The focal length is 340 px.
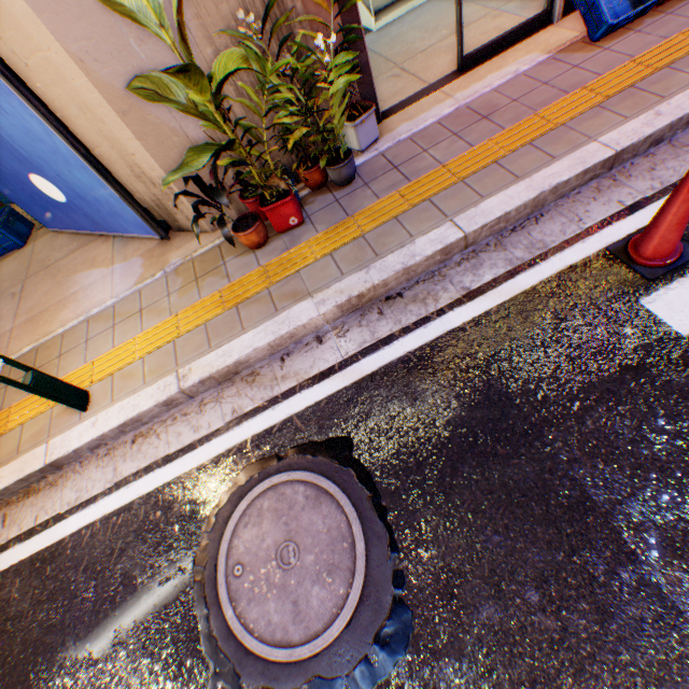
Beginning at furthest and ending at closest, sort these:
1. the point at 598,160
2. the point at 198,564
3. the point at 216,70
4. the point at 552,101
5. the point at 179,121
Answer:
1. the point at 552,101
2. the point at 179,121
3. the point at 598,160
4. the point at 216,70
5. the point at 198,564

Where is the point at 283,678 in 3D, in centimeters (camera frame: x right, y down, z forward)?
(-34, 188, 194)

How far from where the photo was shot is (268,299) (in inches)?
126

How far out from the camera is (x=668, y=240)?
2.29m

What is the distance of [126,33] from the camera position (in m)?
2.62

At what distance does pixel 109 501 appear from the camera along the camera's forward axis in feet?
9.47

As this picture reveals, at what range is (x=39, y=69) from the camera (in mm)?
2820

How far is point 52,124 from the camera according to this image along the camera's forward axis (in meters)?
3.06

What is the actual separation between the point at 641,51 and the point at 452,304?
3.23m

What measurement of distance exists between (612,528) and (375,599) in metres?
1.35

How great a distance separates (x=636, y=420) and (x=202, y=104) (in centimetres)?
380

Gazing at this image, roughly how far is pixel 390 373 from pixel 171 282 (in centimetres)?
269

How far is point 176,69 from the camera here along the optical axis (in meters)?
2.24

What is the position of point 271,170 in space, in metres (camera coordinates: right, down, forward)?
(-0.68, -1.62, 3.21)

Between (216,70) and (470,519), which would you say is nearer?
(470,519)

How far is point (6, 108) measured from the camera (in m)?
3.05

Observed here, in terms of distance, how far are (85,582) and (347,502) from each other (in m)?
2.12

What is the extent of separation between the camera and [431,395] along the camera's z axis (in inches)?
98.0

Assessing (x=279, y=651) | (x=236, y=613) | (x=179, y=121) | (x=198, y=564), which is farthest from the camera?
(x=179, y=121)

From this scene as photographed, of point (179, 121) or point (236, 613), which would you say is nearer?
point (236, 613)

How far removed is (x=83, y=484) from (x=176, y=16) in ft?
12.4

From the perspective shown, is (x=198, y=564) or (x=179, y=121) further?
(x=179, y=121)

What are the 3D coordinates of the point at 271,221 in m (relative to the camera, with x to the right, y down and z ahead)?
(-0.73, -1.24, 3.48)
